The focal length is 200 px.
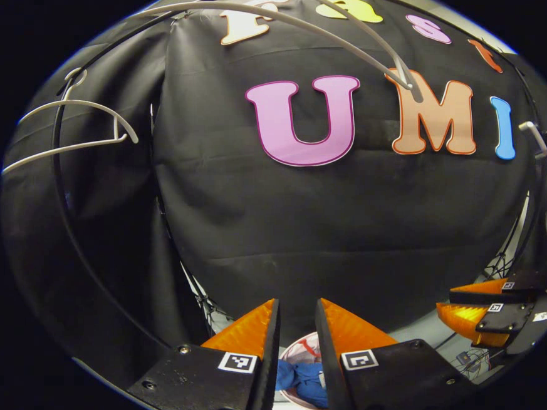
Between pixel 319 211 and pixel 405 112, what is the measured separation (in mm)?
388

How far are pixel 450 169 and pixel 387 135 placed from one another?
23.2 centimetres

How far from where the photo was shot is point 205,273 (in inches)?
26.68

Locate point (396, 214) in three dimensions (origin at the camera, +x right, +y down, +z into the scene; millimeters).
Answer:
(337, 27, 478)

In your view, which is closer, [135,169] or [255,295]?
[135,169]

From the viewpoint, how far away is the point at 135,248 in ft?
1.673

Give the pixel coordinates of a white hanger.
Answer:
(74, 126)

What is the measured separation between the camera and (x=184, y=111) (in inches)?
21.08

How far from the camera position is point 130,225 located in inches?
19.54

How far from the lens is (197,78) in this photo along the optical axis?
498mm

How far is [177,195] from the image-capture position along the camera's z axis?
608mm

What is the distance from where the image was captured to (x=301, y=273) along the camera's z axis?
1.900ft

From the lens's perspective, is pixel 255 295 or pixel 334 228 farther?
pixel 255 295

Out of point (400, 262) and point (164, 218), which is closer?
point (400, 262)

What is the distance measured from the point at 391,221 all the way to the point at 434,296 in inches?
16.21

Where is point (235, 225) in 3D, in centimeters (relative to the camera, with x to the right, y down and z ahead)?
(-11.4, 6.9, 58.4)

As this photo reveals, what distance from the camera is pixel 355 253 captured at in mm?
537

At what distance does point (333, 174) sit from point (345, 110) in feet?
0.643
